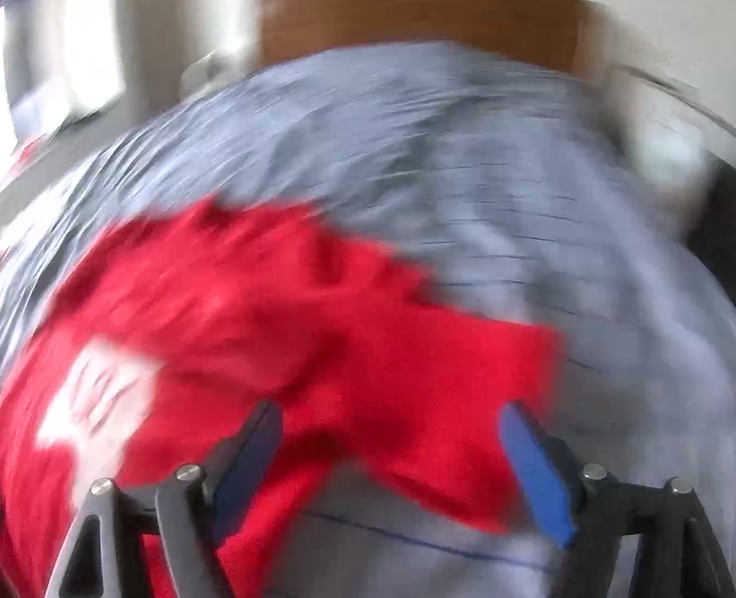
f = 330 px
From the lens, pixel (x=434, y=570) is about 12.8 centimeters away.
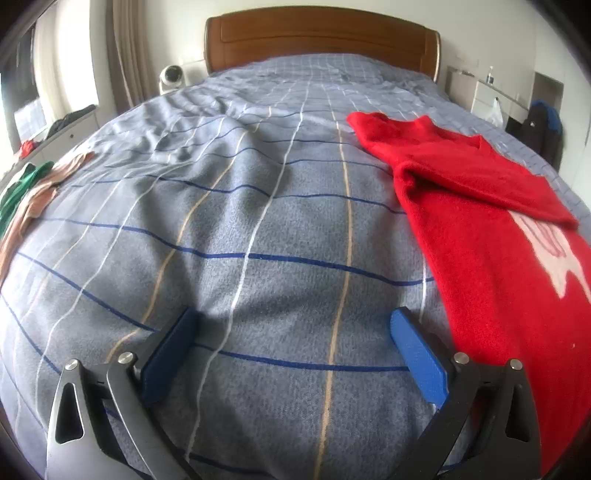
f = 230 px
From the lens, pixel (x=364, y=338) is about 7.8 centimeters away.
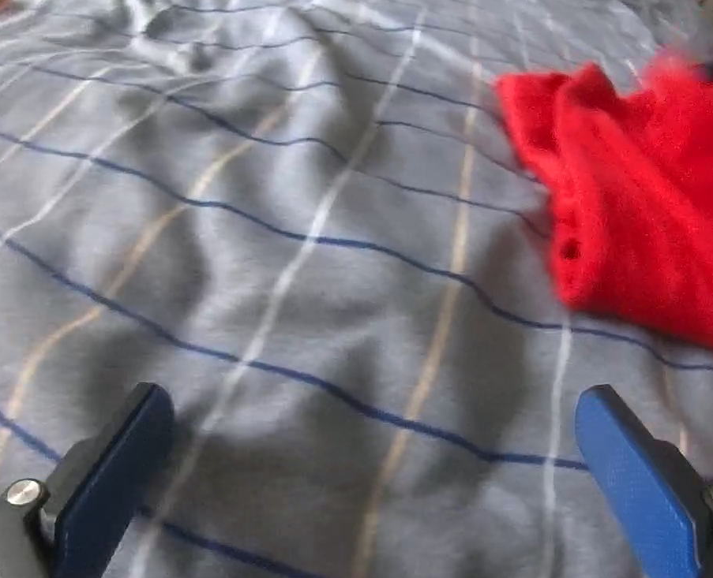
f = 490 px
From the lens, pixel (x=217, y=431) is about 11.2 centimeters away.
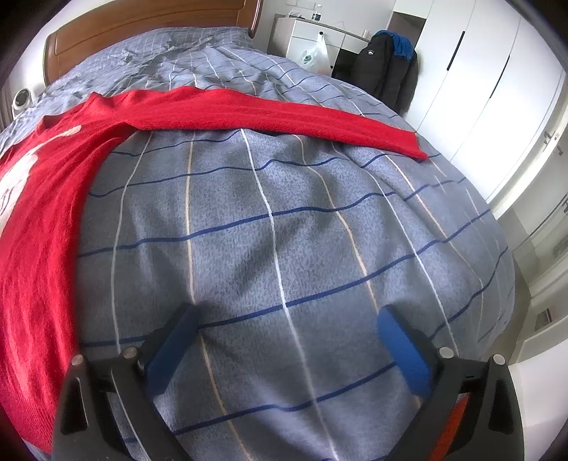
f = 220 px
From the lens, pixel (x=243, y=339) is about 9.3 centimeters away.
